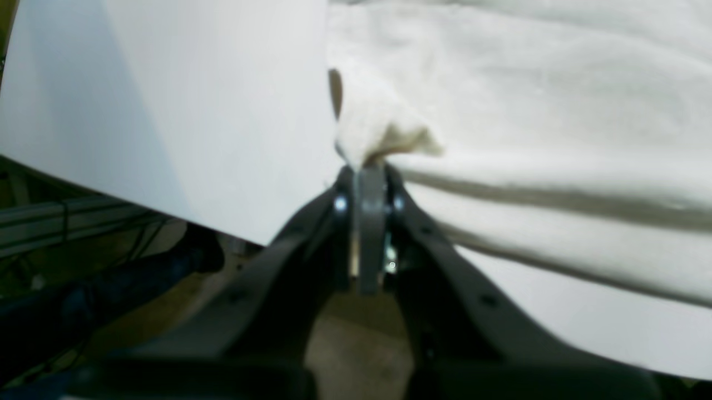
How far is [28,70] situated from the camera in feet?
0.643

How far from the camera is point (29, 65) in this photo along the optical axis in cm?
19.5

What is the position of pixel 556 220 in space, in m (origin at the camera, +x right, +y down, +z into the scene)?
(0.080, 0.007, 0.124)

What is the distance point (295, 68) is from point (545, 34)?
0.359 ft

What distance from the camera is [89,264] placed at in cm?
106.4

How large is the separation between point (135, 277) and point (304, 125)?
77.1cm

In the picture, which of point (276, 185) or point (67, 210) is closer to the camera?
point (276, 185)

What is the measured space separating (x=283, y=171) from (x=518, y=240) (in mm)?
115

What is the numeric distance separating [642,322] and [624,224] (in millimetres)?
41

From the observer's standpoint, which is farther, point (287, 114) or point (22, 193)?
point (22, 193)

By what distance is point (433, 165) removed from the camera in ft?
0.421

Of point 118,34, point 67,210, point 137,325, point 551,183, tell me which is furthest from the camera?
point 137,325

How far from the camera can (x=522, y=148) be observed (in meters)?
0.126

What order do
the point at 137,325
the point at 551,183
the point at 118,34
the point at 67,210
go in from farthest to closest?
the point at 137,325 > the point at 67,210 > the point at 118,34 > the point at 551,183

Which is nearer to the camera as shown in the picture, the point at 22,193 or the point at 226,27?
the point at 226,27

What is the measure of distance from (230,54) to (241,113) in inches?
1.17

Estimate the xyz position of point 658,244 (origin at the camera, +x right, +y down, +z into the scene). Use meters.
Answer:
(0.114, 0.016, 0.114)

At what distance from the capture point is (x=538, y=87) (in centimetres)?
12.3

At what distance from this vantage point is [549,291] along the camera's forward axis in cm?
12.8

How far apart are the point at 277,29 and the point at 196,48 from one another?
0.162 ft

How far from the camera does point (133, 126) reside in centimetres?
17.8

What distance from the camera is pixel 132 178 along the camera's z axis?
18.3cm

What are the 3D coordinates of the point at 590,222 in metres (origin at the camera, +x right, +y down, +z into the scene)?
(0.092, 0.008, 0.120)
